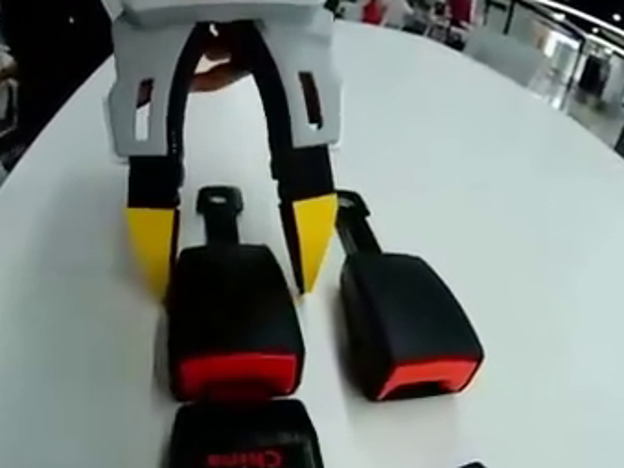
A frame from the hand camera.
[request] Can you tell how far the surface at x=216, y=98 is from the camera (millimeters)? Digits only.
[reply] 425
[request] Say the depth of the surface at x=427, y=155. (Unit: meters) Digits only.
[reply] 0.384
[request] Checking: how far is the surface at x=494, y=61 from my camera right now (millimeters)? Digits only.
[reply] 1344
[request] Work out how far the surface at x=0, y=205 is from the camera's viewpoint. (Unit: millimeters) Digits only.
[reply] 224
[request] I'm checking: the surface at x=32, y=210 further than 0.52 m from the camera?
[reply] No
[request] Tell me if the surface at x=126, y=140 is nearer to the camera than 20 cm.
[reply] Yes
